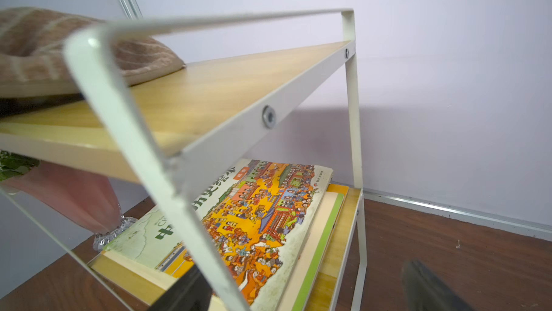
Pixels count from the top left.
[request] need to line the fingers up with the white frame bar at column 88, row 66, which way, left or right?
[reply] Should be left.
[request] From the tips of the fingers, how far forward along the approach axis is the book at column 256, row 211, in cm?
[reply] The book at column 256, row 211: 14.3 centimeters.
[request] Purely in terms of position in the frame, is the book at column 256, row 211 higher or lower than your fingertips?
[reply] In the frame, the book at column 256, row 211 appears higher than the fingertips.
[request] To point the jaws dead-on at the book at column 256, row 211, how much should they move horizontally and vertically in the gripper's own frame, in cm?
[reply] You'd move 5.3 centimeters to the left and 10.3 centimeters down.
